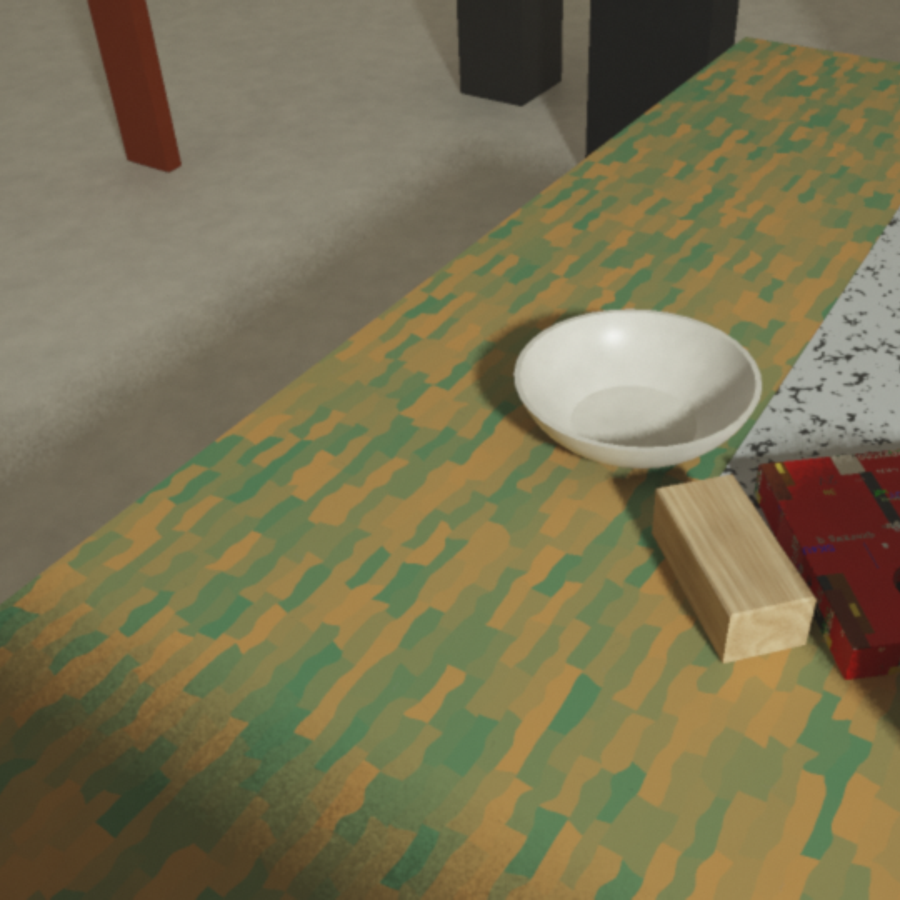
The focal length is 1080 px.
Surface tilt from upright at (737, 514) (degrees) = 90
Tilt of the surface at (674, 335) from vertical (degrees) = 29
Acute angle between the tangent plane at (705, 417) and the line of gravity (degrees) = 56
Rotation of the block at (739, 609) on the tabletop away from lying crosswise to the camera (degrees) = 77
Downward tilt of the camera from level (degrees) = 39
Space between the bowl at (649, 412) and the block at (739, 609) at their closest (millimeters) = 19
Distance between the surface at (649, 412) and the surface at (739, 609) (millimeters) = 173
